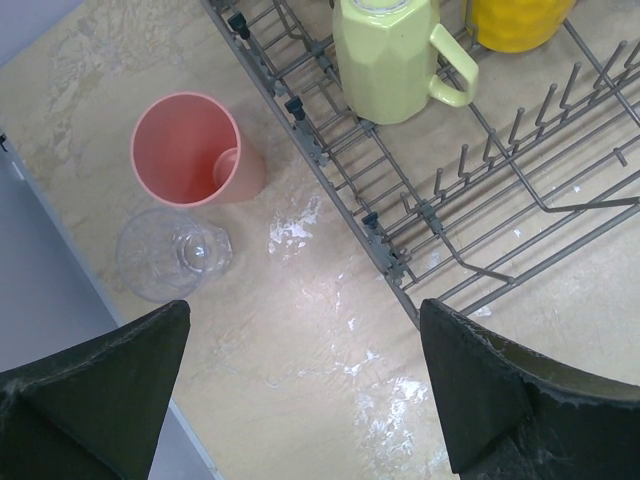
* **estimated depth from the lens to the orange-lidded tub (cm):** no orange-lidded tub in view
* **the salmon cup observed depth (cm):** 36
